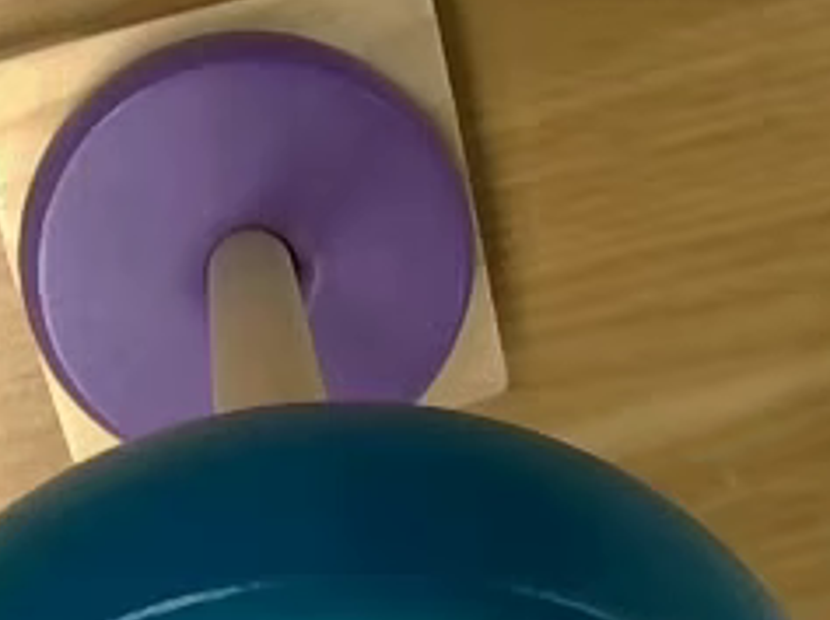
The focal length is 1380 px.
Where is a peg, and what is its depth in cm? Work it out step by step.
Location: (264, 341)
Edge pixels: (212, 324), (307, 317)
Apparent size = √((307 - 212)² + (324 - 317)²) = 95 px
Actual size ≈ 1.3 cm
Distance = focal length · actual size / apparent size = 1380 · 1.3 / 95 = 18.9 cm
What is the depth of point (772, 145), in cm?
27.5
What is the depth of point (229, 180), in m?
0.223
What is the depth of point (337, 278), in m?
0.230
